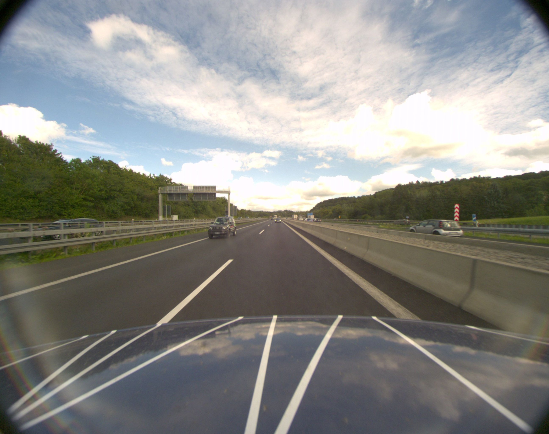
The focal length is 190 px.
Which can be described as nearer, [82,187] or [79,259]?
[79,259]

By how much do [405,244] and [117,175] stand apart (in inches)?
1813

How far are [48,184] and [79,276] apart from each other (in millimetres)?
30811

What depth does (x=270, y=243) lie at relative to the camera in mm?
12532

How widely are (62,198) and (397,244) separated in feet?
128

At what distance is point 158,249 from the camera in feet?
36.2

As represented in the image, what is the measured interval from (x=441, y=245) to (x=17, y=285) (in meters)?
12.8

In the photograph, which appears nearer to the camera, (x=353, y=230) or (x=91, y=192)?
(x=353, y=230)

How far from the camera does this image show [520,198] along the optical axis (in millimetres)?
71543

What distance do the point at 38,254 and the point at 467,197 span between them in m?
115

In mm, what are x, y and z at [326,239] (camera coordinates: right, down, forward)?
(3103, 1228, 11725)

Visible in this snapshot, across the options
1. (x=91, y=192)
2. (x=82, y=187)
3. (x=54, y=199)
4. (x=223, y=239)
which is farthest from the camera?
(x=82, y=187)

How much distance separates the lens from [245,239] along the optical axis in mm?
15068

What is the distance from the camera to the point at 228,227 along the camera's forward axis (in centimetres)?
1507

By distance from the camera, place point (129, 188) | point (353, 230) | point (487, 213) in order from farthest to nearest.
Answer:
point (487, 213), point (129, 188), point (353, 230)

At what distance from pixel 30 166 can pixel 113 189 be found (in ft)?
39.4

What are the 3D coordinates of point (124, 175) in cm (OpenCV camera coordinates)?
(-3113, -907, 3984)

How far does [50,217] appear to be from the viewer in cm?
2631

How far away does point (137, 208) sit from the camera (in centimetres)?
4196

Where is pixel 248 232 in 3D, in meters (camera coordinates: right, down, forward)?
(-2.95, 1.51, 20.94)

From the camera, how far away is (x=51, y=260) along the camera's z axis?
8.30 m

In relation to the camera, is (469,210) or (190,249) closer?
(190,249)

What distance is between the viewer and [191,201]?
6891 cm
